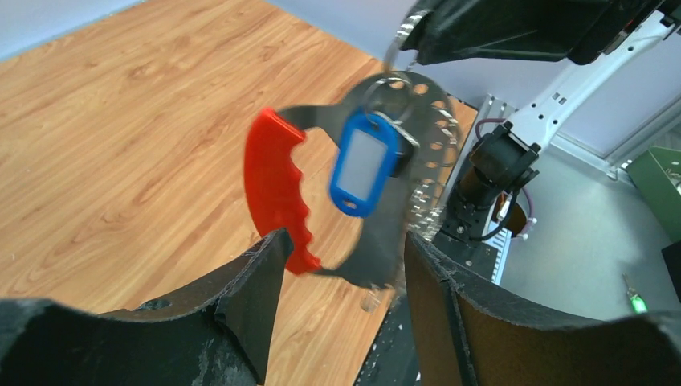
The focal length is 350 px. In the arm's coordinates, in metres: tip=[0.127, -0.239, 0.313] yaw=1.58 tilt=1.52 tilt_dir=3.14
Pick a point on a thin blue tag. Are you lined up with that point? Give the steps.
Thin blue tag: pixel (379, 154)
Spot straight below the gripper: (294, 366)
Gap right in the image: about 0.007 m
Gap up in the image: about 0.015 m
Image right, in the arm's axes = (cos(yaw), sin(yaw)) = (cos(1.58), sin(1.58)) = (-0.009, 1.000)
Image up, in the arm's axes = (-sin(yaw), cos(yaw)) = (-1.000, -0.009)
Move = gap right * image right + gap up * image up = 0.007 * (-0.009, 1.000) + 0.015 * (-1.000, -0.009) = (-0.015, 0.007) m
Target = tip + move = (0.127, -0.239) + (-0.015, 0.007) = (0.112, -0.232) m
Distance to move = sqrt((-0.015)^2 + 0.007^2) = 0.017 m
Lined up (within 0.02 m)? 0.017 < 0.02, so yes
